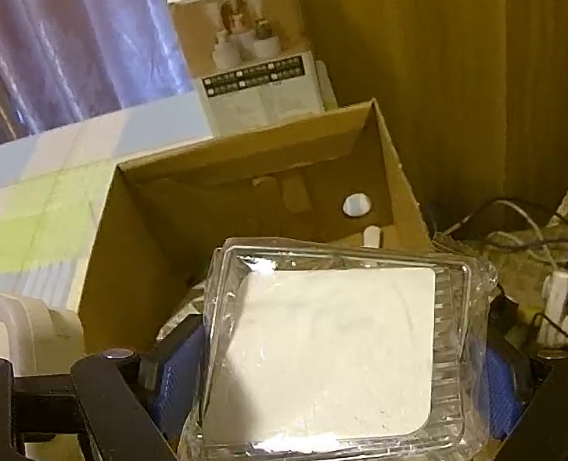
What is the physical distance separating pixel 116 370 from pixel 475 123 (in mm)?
861

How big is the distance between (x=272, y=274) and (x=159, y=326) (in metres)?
0.344

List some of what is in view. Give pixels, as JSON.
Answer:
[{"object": "clear plastic case", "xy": [340, 350]}]

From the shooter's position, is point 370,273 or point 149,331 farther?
point 149,331

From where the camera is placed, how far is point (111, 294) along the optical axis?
0.392m

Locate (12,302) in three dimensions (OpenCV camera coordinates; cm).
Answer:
(-9.2, 2.6, 18.4)

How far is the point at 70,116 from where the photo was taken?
5.562 ft

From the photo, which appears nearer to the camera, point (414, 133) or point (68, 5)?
point (414, 133)

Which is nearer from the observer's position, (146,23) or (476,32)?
(476,32)

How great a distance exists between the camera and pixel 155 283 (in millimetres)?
481

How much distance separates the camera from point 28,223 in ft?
2.145

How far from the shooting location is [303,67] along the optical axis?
1.993 ft

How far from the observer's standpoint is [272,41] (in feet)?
1.912

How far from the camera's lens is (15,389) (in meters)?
0.086

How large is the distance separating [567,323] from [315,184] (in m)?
0.433

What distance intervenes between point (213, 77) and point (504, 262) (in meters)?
0.529

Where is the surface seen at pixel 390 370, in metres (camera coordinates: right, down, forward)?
(0.023, 0.030, 0.123)

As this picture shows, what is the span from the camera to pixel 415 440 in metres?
0.113
